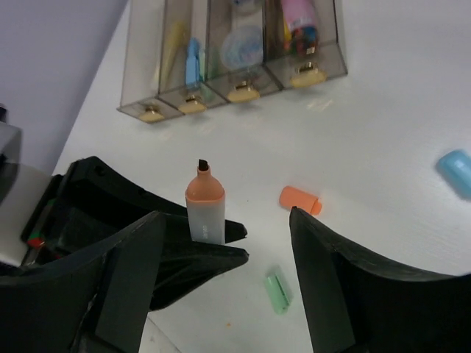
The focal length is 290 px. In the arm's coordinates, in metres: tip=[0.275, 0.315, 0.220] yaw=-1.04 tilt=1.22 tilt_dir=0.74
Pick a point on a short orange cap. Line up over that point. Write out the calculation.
Short orange cap: at (291, 196)
Going straight down, the gripper lands at: (322, 241)
Gap right in the image ≈ -0.024 m
Gap up in the image ≈ 0.048 m
Image right, in the arm's axes = (cos(yaw), sin(yaw)) = (cos(-1.04), sin(-1.04)) = (0.506, -0.862)
Image up, in the arm's axes = (-sin(yaw), cos(yaw)) = (0.862, 0.506)
Move = gap right × image right + gap up × image up = -0.024 × (0.506, -0.862) + 0.048 × (0.862, 0.506) = (0.029, 0.045) m
Goal = tip + move = (0.275, 0.315) + (0.029, 0.045) = (0.304, 0.360) m
Distance to move = √(0.029² + 0.045²) = 0.054 m
Lined up already (within 0.02 m)? 0.054 ≥ 0.02, so no
